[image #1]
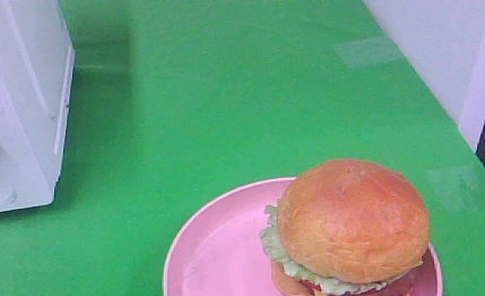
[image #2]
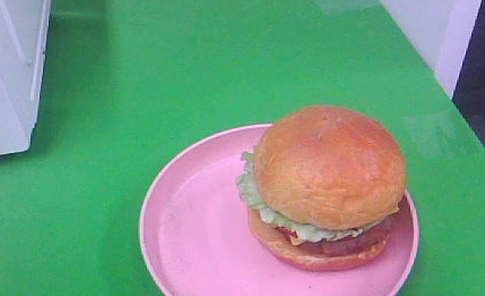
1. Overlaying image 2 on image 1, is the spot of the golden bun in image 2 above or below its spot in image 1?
above
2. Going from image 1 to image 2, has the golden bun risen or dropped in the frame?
risen
